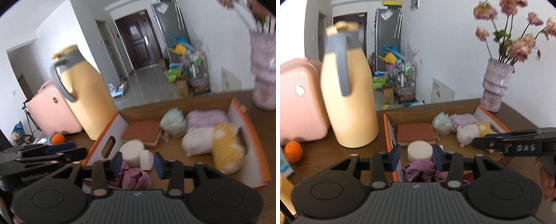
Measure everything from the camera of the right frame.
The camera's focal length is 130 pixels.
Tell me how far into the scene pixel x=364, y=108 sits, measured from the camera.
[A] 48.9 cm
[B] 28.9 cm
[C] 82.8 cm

[B]

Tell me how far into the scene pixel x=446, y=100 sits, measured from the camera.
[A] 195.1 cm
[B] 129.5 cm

[B]

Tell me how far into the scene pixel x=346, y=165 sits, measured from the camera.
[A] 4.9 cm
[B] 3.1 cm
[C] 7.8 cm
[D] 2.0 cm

[C]

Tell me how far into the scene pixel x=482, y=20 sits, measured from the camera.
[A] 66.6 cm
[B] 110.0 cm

[A]

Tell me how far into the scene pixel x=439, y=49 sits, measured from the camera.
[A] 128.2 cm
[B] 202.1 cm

[A]

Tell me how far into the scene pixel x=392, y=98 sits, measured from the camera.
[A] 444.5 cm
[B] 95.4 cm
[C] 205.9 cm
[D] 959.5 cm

[C]

